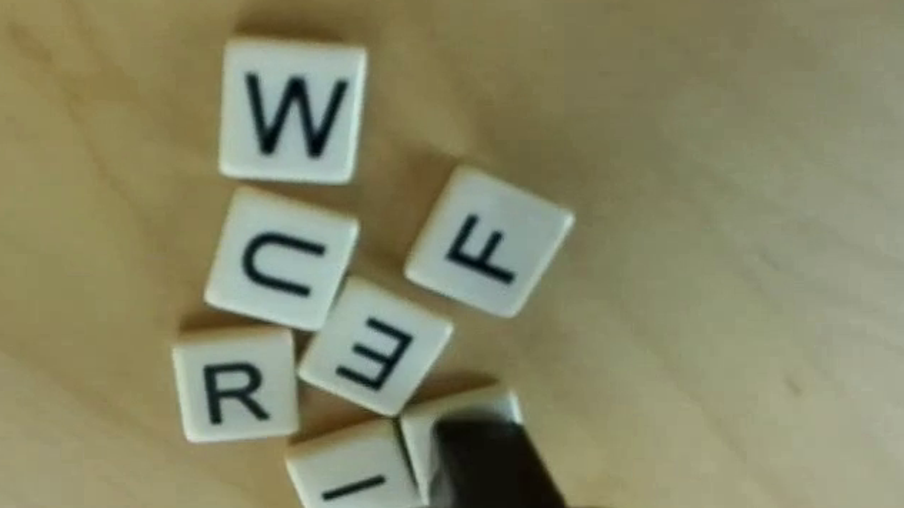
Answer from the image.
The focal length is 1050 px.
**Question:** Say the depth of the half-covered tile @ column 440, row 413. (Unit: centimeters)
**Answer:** 16.9 cm

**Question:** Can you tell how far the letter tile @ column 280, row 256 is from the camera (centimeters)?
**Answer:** 15.1 cm

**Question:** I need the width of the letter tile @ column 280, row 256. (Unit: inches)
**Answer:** 0.7 in

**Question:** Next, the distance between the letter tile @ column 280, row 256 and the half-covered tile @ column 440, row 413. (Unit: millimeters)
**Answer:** 39 mm

